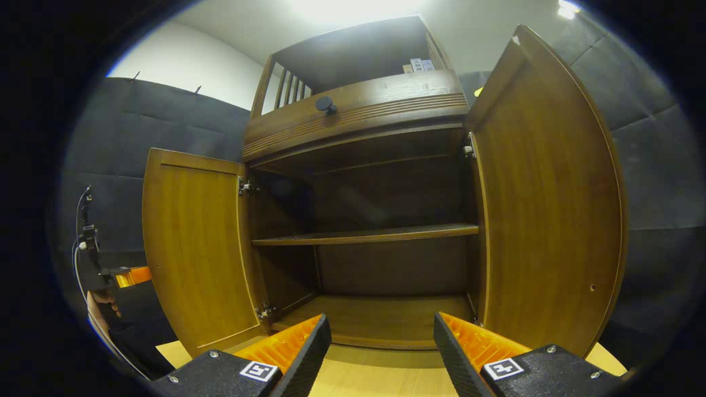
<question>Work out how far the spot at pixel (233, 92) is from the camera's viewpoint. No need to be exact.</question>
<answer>140 cm.</answer>
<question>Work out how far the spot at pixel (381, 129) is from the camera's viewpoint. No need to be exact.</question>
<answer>38 cm.</answer>
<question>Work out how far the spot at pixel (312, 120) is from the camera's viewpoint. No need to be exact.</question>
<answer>44 cm.</answer>
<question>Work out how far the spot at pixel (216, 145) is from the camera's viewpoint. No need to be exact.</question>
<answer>122 cm.</answer>
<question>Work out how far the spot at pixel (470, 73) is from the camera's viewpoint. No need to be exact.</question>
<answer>86 cm.</answer>
